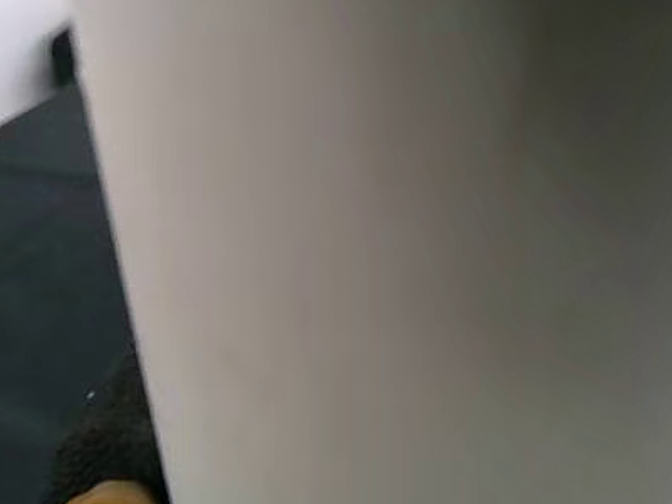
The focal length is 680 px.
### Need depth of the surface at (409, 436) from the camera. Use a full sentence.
The surface at (409, 436) has a depth from the camera of 59 mm.

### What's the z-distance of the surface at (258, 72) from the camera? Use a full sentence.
By my estimate, the surface at (258, 72) is 46 mm from the camera.

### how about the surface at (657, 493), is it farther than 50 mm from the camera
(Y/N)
Y

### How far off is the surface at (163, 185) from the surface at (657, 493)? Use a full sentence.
The surface at (163, 185) lies at a distance from the surface at (657, 493) of about 52 mm.

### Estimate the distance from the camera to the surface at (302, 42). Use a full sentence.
The surface at (302, 42) sits 44 mm from the camera.

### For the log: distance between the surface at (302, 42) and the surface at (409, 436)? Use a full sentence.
The surface at (302, 42) and the surface at (409, 436) are 34 mm apart.

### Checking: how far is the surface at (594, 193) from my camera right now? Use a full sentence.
From where the picture was taken, the surface at (594, 193) is about 48 mm away.

